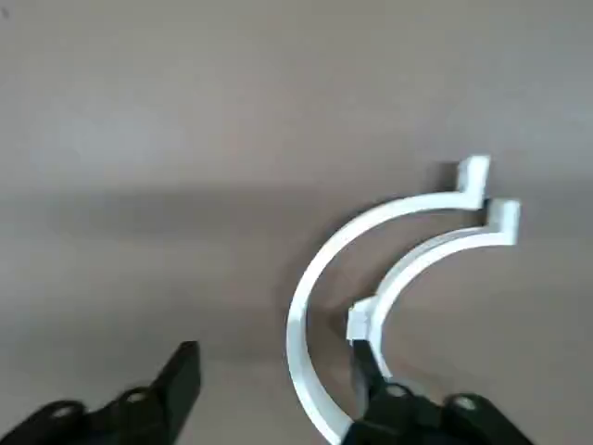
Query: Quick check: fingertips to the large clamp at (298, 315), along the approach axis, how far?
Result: 1.5 in.
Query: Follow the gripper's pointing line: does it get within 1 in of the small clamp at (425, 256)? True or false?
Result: False.
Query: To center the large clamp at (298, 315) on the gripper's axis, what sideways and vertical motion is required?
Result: Right 0.4 in; up 0.0 in.
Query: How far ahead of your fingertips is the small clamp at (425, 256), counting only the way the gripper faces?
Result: 1.0 in.
